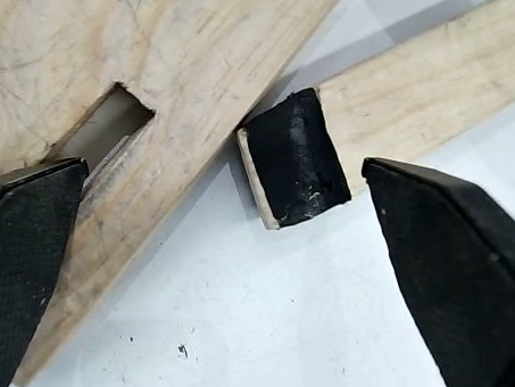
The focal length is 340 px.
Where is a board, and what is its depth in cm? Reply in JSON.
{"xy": [403, 103], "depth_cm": 11.1}
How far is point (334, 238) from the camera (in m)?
0.125
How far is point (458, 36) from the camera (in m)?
0.115
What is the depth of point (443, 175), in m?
0.077
